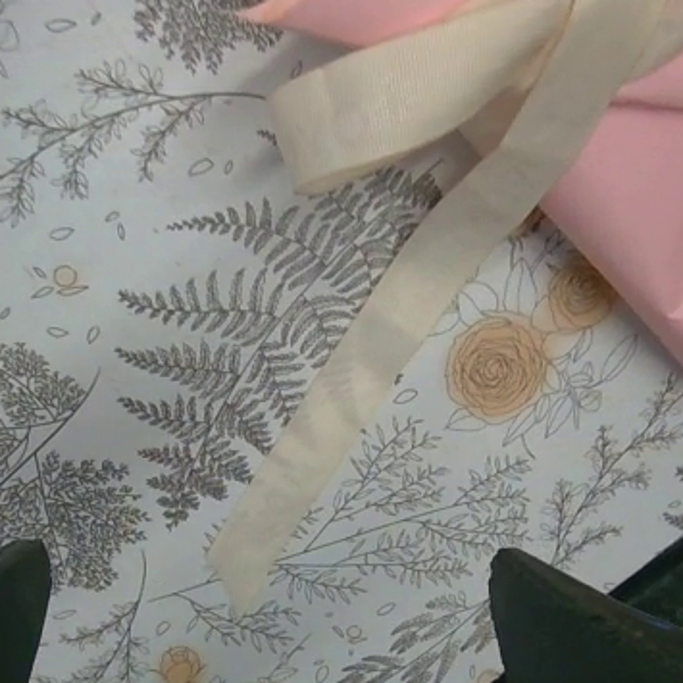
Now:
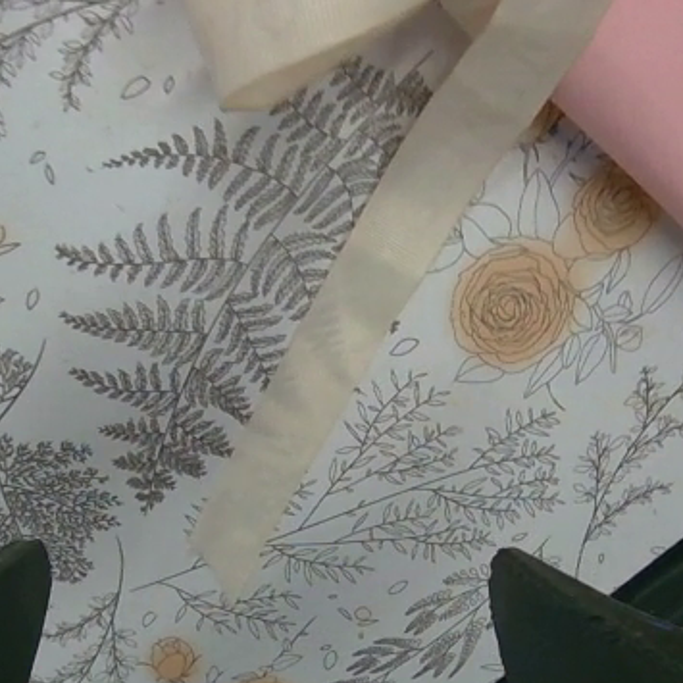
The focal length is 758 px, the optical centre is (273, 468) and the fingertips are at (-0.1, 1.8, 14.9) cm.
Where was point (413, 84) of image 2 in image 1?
[426, 183]
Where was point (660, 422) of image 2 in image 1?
[614, 474]
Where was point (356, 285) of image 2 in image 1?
[370, 342]
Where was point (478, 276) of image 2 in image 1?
[469, 341]
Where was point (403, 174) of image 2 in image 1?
[415, 253]
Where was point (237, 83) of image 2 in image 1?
[313, 176]
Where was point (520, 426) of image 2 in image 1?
[498, 470]
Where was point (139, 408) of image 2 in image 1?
[175, 435]
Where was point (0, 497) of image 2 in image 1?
[42, 508]
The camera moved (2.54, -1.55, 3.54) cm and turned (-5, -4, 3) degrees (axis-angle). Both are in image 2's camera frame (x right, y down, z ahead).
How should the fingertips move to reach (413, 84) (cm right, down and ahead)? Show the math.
Match in image 1: (426, 183)
Lens distortion: small
Corrected for the turn = (426, 183) rotated by (5, 4, -3) degrees = (471, 90)
Parallax in x = 471 - 413 = 58 px
Pixels from centre = 471 - 273 = 198 px
Depth = (focal length × move right - pixels from centre × move ahead) / parallax = (758 × 2.54 - 198 × 3.54) / 58 = (1925.32 - 700.92) / 58 = 1224.4 / 58 = 21.1 cm
Right of the camera ≈ 4.0 cm
Down from the camera ≈ -10.8 cm
From the fingertips = (right, down, depth) - fingertips = (4.0, -10.8, 21.1) - (-0.1, 1.8, 14.9) = (4.1, -12.6, 6.2) cm
If I closed now, would that point be between the fingertips? no
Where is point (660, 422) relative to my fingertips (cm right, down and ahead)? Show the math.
Match in image 1: (614, 474)
Lens distortion: small
Corrected for the turn = (614, 474) rotated by (5, 4, -3) degrees = (680, 387)
Parallax in y = 387 - 422 = -35 px
Pixels from centre = 387 - 468 = -81 px
Depth = (focal length × move down - pixels from centre × move ahead) / parallax = (758 × (-1.55) - (-81) × 3.54) / (-35) = (-1174.9 - (-286.74)) / (-35) = -888.16 / (-35) = 25.4 cm
Right of the camera ≈ 13.1 cm
Down from the camera ≈ -1.6 cm
From the fingertips = (right, down, depth) - fingertips = (13.1, -1.6, 25.4) - (-0.1, 1.8, 14.9) = (13.2, -3.4, 10.5) cm
If I closed now, would that point be between the fingertips? no
